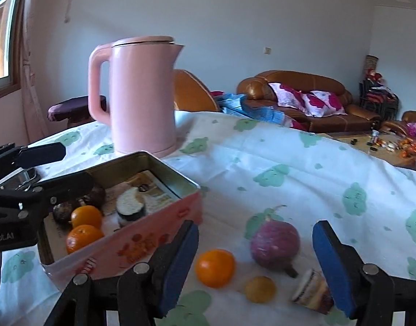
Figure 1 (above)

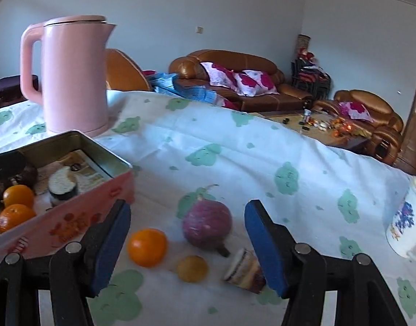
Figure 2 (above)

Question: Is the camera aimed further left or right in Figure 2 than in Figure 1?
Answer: Right

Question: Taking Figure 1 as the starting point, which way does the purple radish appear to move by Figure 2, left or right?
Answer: Left

